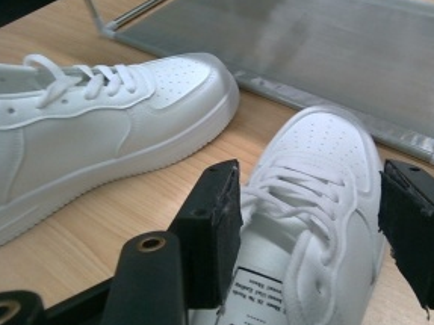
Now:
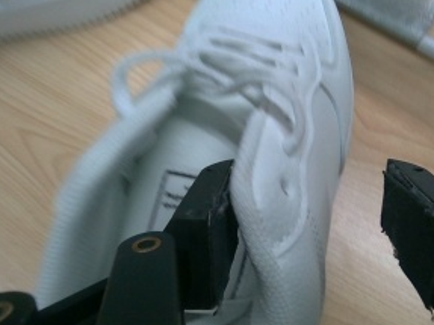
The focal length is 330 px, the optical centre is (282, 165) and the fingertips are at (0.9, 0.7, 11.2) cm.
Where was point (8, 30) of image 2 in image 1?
[114, 175]
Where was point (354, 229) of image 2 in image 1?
out of view
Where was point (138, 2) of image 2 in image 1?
[204, 144]
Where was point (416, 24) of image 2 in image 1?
[426, 144]
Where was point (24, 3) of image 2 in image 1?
[130, 156]
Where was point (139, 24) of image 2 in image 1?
[205, 161]
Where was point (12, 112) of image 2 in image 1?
[112, 236]
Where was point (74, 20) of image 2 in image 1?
[160, 163]
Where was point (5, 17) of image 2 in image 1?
[115, 166]
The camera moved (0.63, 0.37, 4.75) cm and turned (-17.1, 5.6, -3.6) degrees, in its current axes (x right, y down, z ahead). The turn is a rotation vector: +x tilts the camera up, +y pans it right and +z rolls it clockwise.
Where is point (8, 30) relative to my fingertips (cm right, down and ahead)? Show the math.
Match in image 1: (114, 175)
Lens distortion: small
Corrected for the turn = (114, 175) rotated by (17.1, -5.6, 3.6) degrees = (65, 59)
Shift in x = 65 - 8 = 57 px
Pixels from centre = 65 - 282 = -217 px
Depth = (focal length * move right - pixels from centre * move ahead) / shift = (330 * 0.63 - (-217) * 4.75) / 57 = (207.9 - (-1030.75)) / 57 = 1238.65 / 57 = 21.7 cm
Right of the camera ≈ -18.2 cm
Down from the camera ≈ -9.0 cm
From the fingertips = (right, down, depth) - fingertips = (-18.2, -9.0, 21.7) - (0.9, 0.7, 11.2) = (-19.1, -9.7, 10.5) cm
Between the fingers? no
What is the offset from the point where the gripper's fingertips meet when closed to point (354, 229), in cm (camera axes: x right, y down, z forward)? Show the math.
Match in image 1: out of view, so can't triangulate
Depth ≈ 19.0 cm
Right of the camera = (x - centre x) * depth / focal length = (354 - 282) * 19.0 / 330 = 4.1 cm
Down from the camera = (y - centre y) * depth / focal length = (229 - 165) * 19.0 / 330 = 3.7 cm
From the fingertips = (right, down, depth) - fingertips = (4.1, 3.7, 19.0) - (0.9, 0.7, 11.2) = (3.2, 3.0, 7.8) cm
Between the fingers? no
